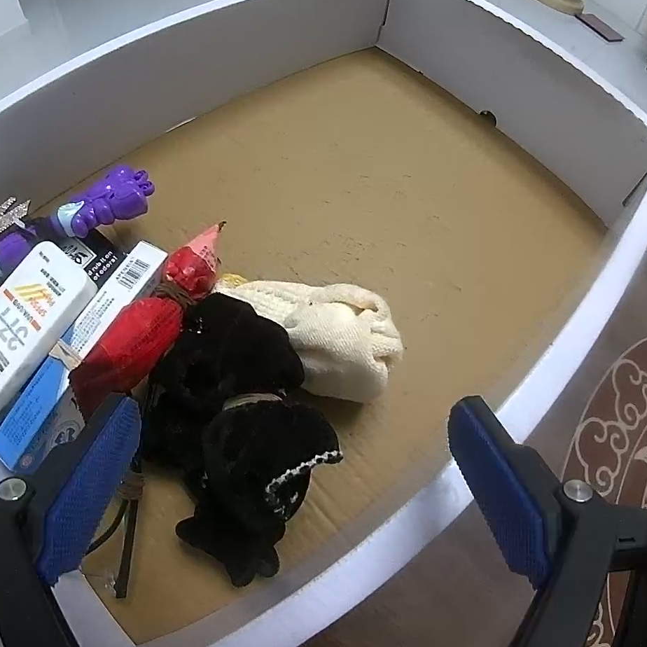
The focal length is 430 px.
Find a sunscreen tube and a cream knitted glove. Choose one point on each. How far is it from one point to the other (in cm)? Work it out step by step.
Sunscreen tube: pixel (44, 295), depth ≈ 18.9 cm
Cream knitted glove: pixel (344, 337), depth ≈ 17.5 cm
Gap in the image plane ≈ 14.5 cm
Depth gap = 18.9 − 17.5 = 1.4 cm
Total distance = √(gap in the image plane² + depth gap²) = √(14.5² + 1.4²) = 14.6 cm
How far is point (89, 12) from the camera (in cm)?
141.8
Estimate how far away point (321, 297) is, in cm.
19.6
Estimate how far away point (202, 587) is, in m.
0.169
